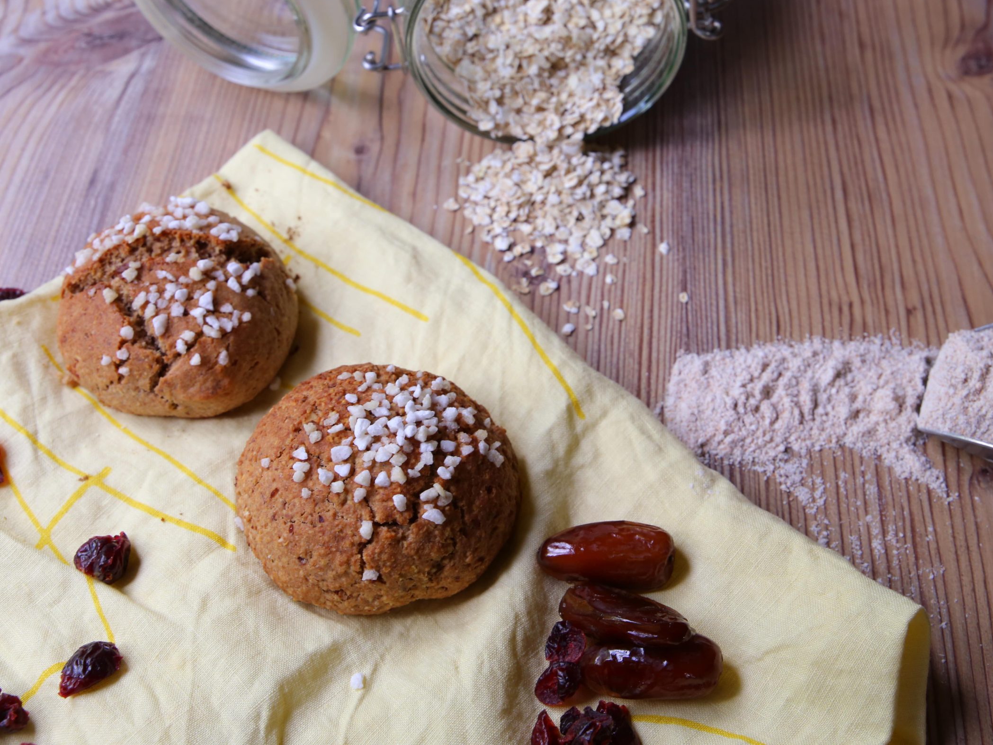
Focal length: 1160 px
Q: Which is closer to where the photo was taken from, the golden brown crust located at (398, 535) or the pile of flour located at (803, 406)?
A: the golden brown crust
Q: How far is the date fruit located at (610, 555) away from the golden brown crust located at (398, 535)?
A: roughly 0.06 m
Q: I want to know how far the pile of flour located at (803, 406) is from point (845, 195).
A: roughly 0.10 m
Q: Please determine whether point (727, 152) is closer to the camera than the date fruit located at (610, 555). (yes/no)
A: no
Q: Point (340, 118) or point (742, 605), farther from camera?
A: point (340, 118)
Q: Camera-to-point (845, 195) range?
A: roughly 0.44 m
